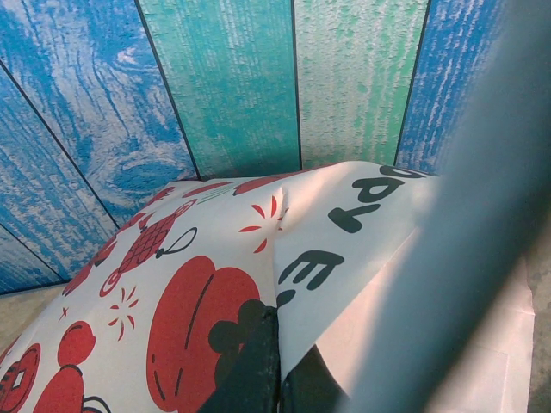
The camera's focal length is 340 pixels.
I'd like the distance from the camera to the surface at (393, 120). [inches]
11.7 inches
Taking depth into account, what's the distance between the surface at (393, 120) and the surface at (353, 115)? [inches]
1.5 inches
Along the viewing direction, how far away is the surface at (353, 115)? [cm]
28.7 centimeters
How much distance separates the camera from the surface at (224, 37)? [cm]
22.3 centimeters
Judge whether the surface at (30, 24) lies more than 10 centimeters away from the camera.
Yes
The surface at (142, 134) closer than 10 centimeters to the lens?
No
